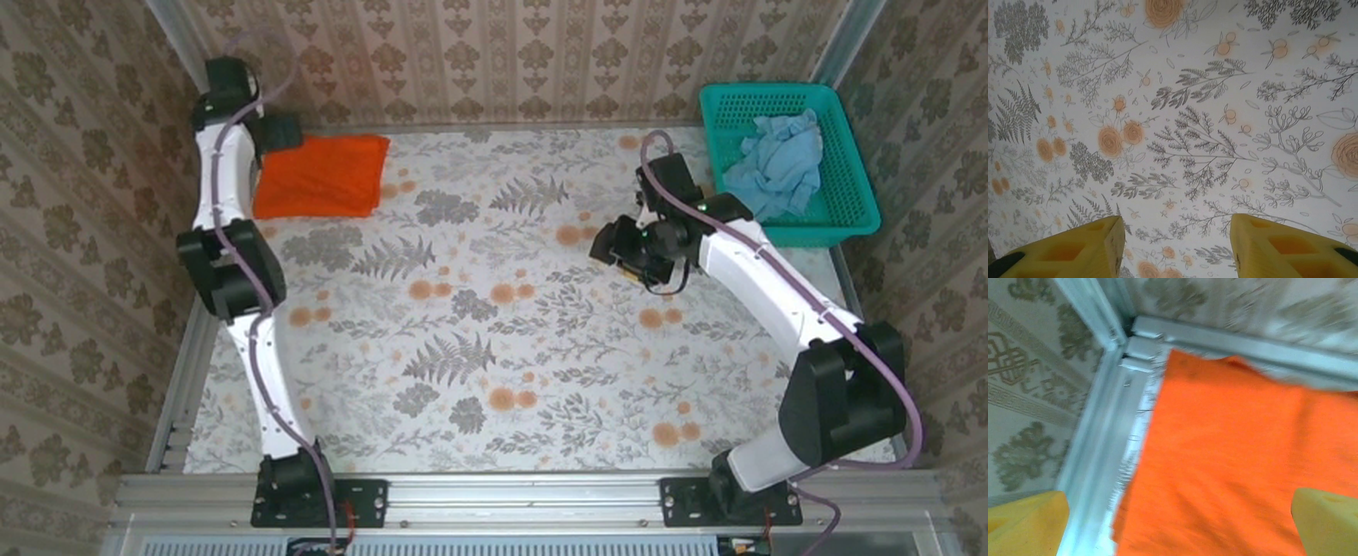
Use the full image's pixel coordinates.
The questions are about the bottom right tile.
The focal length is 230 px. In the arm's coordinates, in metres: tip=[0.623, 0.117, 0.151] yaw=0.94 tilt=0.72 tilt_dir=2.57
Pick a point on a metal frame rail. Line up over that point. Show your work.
Metal frame rail: at (1098, 429)
Where the gripper would land: (1185, 488)
Error right in the image ≈ -0.102 m
Error up in the image ≈ 0.065 m
Image right, in the arm's axes = (cos(yaw), sin(yaw)) = (cos(0.94), sin(0.94)) = (0.590, 0.808)
Image up, in the arm's axes = (-sin(yaw), cos(yaw)) = (-0.808, 0.590)
Move = error right * image right + error up * image up = -0.102 * (0.590, 0.808) + 0.065 * (-0.808, 0.590) = (-0.113, -0.044) m
New position = tip + move = (0.623, 0.117) + (-0.113, -0.044) = (0.510, 0.073) m
Distance to move = sqrt((-0.113)^2 + (-0.044)^2) = 0.121 m
Lined up before moving (within 0.02 m)? 0.121 >= 0.02, so no
